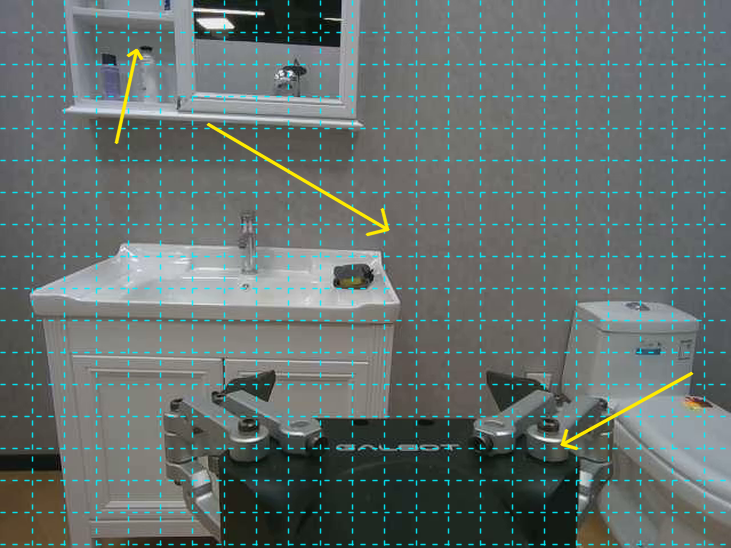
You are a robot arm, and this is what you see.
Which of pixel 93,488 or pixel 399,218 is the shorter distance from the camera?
Pixel 93,488.
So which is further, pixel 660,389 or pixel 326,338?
Pixel 660,389.
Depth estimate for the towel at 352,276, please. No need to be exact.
1.3 meters.
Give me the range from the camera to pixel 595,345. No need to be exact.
1.4 meters.
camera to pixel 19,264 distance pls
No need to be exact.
1.4 meters.
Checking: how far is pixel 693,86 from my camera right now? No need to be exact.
1.4 meters.
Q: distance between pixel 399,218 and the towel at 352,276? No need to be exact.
0.3 meters.
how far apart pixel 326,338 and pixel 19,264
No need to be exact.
1.1 meters.
